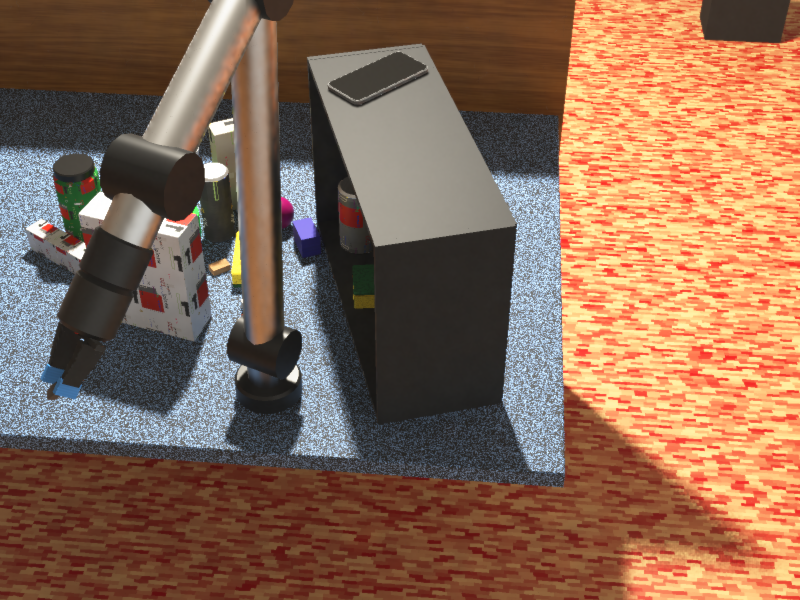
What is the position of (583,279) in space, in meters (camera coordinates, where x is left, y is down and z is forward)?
(-0.470, -0.052, 3.005)

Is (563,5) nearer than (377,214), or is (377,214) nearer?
(377,214)

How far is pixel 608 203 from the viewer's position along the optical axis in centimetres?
325.3

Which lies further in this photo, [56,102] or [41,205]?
[56,102]

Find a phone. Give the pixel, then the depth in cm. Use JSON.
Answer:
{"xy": [377, 78], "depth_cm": 177.2}

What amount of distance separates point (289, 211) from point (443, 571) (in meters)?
0.81

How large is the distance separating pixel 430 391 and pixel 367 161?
0.34m

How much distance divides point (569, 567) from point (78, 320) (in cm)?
139.9

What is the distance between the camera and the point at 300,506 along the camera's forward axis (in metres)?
2.45

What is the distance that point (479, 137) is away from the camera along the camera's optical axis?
2.26m

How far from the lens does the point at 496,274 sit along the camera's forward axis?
1555mm

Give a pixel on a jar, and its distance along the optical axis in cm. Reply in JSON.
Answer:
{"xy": [75, 188], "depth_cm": 191.2}

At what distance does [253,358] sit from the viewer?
164.8 centimetres

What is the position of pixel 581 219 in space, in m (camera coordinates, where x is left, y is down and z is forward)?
(-0.494, -0.219, 3.197)

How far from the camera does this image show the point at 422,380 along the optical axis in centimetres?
165.2

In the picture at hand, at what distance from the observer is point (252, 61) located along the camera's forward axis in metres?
1.39

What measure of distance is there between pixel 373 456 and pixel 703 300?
1540 mm

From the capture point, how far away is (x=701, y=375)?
2741 mm

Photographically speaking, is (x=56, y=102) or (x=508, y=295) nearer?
(x=508, y=295)
